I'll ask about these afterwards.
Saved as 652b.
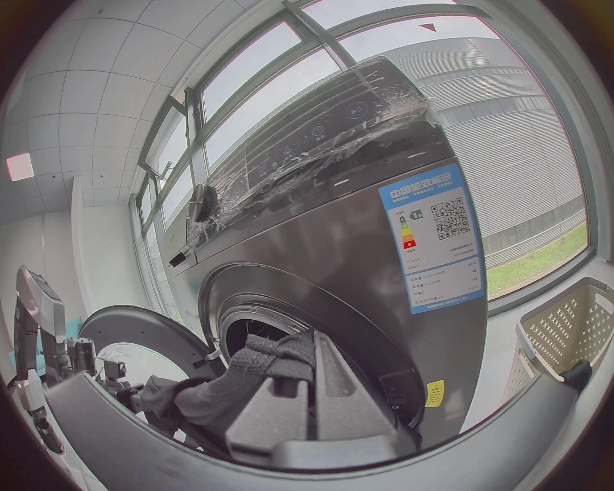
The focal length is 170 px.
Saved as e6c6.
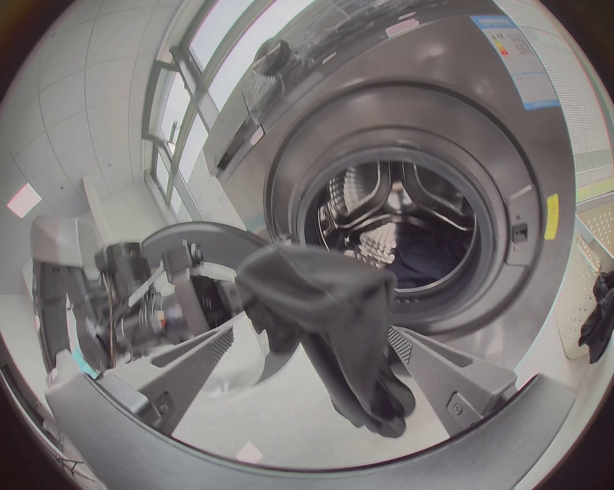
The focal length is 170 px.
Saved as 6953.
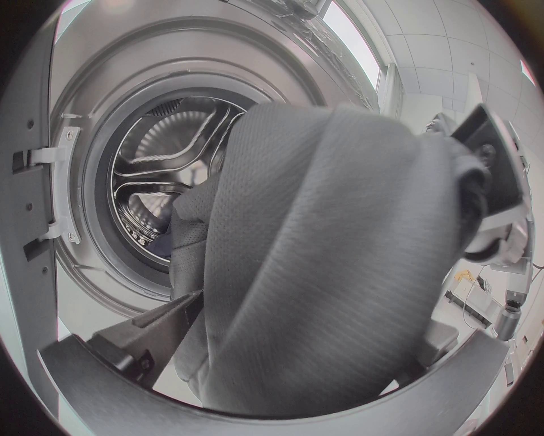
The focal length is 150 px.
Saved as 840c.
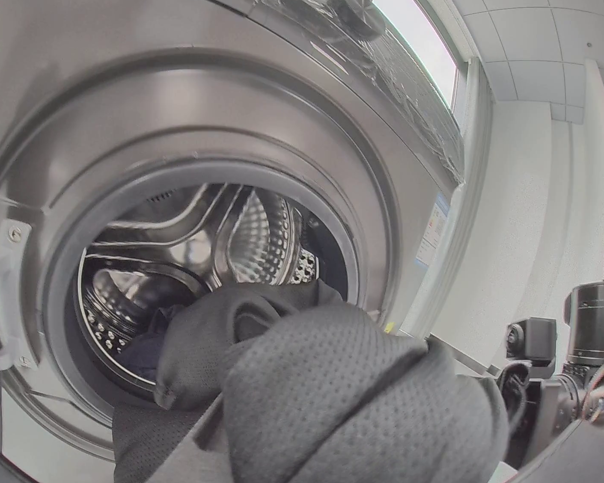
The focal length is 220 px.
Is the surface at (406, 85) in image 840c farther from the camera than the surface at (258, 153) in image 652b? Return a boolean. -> True
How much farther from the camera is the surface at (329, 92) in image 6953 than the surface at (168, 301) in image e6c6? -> 63 millimetres
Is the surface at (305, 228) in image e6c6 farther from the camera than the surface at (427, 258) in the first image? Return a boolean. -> True
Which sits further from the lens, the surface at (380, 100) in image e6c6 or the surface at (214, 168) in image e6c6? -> The surface at (214, 168) in image e6c6
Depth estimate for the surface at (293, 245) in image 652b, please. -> 164 millimetres
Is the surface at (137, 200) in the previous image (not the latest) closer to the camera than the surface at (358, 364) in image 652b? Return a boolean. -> False
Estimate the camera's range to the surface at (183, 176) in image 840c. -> 128 millimetres
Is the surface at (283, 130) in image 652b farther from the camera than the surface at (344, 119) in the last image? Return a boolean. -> False
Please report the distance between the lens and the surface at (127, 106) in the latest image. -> 99 millimetres
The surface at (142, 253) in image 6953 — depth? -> 190 millimetres
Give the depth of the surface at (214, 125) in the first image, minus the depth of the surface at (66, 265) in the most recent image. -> 1107 millimetres
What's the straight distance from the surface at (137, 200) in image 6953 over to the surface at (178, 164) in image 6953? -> 166 millimetres
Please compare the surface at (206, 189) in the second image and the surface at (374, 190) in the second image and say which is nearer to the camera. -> The surface at (374, 190) in the second image
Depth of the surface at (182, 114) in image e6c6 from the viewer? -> 1302 millimetres
